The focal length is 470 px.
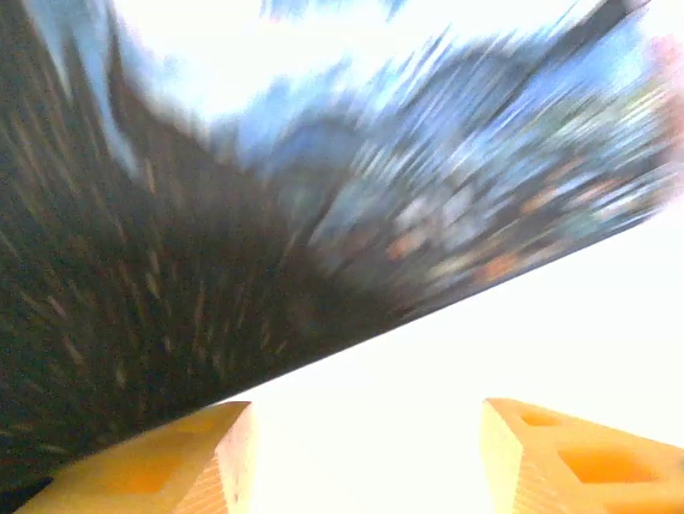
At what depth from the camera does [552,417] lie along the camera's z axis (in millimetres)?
78

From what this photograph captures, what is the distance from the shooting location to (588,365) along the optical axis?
226mm

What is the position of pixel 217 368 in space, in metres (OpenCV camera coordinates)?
(-0.018, 0.016, 0.068)

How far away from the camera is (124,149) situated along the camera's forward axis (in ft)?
0.202

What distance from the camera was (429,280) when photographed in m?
0.083

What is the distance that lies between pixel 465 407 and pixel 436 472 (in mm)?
28

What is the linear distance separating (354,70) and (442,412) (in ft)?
0.484

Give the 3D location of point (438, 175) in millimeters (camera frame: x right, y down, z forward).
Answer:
(18, -15, 84)

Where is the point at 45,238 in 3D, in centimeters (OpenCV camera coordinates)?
(-3.6, -0.2, 5.8)

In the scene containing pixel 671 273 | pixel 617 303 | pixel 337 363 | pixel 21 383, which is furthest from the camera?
pixel 671 273

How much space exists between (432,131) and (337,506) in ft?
0.453

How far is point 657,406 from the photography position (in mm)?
253

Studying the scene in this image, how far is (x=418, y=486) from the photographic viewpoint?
0.180 meters

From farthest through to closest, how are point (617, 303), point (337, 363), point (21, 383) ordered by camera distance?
point (617, 303) → point (337, 363) → point (21, 383)

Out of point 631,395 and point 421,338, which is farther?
point 631,395

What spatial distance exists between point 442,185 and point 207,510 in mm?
64

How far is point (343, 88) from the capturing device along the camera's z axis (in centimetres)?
7.6

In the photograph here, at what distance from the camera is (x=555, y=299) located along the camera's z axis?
0.701ft

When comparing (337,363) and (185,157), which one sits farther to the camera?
(337,363)

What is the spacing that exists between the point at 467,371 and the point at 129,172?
0.531 feet

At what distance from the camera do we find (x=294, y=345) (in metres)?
0.073

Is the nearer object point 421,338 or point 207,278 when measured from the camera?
point 207,278

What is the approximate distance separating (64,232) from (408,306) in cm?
5.3
